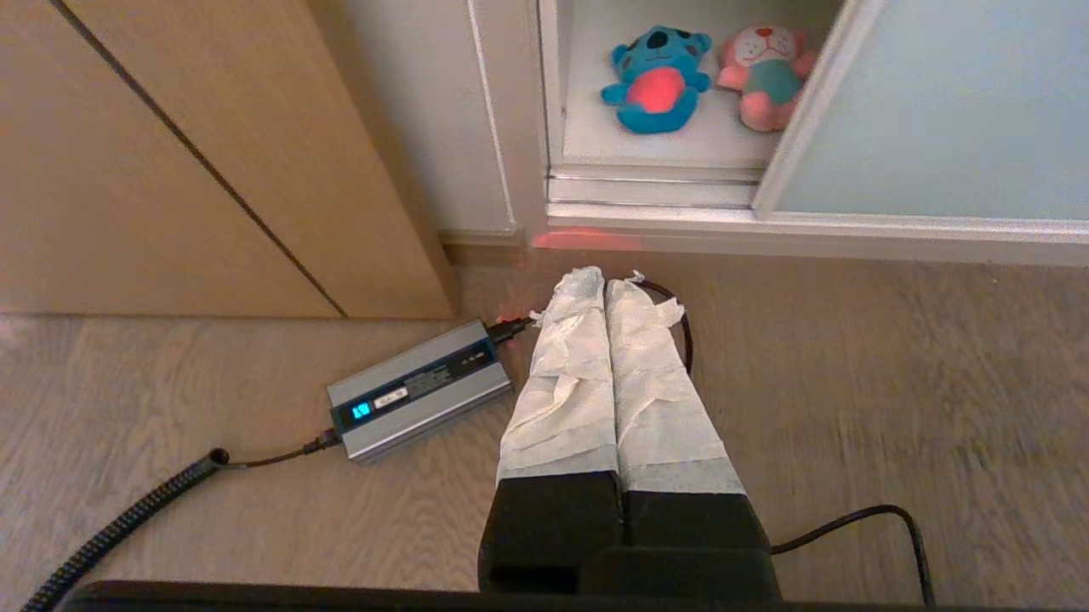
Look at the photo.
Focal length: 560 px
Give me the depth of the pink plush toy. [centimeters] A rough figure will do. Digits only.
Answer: 79
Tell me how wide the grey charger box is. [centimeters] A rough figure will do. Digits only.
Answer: 11
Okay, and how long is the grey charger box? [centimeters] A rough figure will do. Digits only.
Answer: 22
